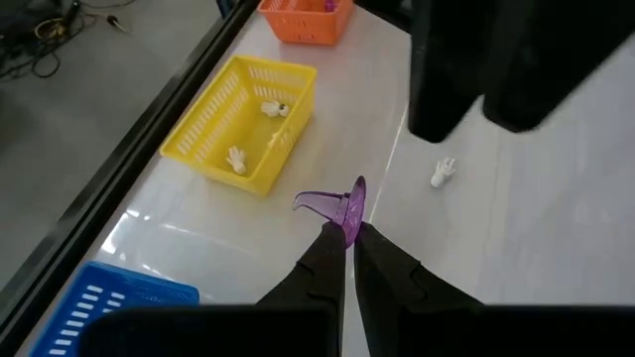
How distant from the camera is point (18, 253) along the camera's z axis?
4.679 ft

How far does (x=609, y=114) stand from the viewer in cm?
32.5

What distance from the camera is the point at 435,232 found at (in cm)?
29.2

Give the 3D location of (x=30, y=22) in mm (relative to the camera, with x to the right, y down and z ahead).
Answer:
(-2220, -1220, 2441)

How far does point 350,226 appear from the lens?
0.332 ft

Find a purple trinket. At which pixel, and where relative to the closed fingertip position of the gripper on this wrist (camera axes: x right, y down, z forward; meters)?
(341,206), offset (-0.003, -0.011, -0.006)

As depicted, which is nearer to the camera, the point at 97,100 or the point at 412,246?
the point at 412,246

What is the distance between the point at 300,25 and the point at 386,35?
0.119 meters

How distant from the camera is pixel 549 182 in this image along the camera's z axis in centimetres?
29.8

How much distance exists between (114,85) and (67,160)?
55.0 cm

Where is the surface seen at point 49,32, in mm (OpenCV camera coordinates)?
(-2026, -1116, 2376)

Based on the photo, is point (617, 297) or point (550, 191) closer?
point (617, 297)

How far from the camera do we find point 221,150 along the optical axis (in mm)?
375

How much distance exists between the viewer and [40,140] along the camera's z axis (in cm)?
180.1

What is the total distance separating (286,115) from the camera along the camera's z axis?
1.262 feet

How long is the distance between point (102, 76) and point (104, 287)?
224.1 centimetres

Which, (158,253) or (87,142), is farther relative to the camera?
(87,142)

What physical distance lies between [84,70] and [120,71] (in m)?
0.289
